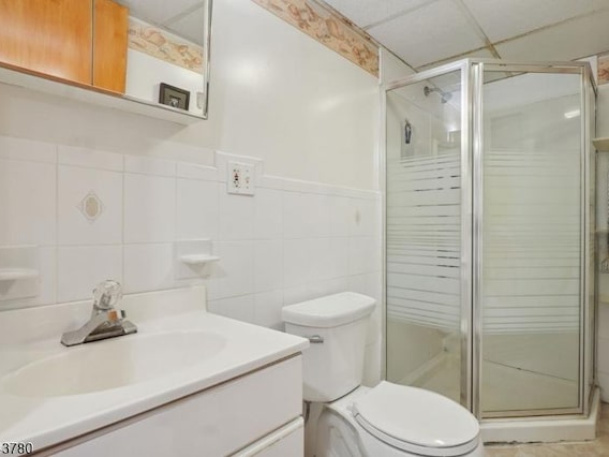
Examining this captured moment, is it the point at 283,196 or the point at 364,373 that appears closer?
the point at 283,196

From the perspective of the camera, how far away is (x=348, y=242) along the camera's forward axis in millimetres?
1885

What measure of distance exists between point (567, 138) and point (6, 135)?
229 cm

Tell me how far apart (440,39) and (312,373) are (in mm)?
1908

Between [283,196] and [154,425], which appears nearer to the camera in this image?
[154,425]

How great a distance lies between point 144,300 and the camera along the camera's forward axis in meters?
1.08

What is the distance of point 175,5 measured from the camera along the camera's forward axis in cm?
110

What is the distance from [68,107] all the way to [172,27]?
394 millimetres

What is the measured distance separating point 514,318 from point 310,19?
5.92 ft

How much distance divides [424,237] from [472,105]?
74cm

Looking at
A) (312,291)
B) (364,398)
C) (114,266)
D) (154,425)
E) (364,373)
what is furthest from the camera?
(364,373)

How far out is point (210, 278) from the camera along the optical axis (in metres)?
1.26

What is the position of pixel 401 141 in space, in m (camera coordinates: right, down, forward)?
(0.59, -0.53, 2.13)

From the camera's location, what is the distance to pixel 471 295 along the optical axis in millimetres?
1803

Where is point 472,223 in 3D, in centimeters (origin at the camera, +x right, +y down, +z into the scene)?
(86, -2, 179)

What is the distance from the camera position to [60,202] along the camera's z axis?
95 cm

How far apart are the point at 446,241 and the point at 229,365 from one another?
1502mm

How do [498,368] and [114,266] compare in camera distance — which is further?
[498,368]

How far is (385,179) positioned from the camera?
214 centimetres

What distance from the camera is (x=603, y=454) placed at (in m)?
1.64

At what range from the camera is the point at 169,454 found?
0.64 meters

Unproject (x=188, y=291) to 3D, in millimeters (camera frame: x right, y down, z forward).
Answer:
(-380, 206, 1184)

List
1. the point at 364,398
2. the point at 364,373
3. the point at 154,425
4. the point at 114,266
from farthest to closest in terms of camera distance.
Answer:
1. the point at 364,373
2. the point at 364,398
3. the point at 114,266
4. the point at 154,425
